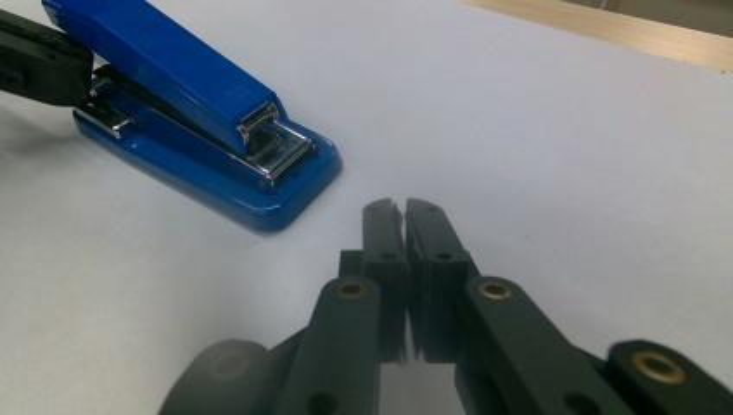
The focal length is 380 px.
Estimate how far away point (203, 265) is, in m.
0.13
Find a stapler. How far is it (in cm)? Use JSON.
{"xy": [172, 108], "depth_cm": 15.3}
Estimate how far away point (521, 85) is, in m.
0.20
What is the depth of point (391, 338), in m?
0.07
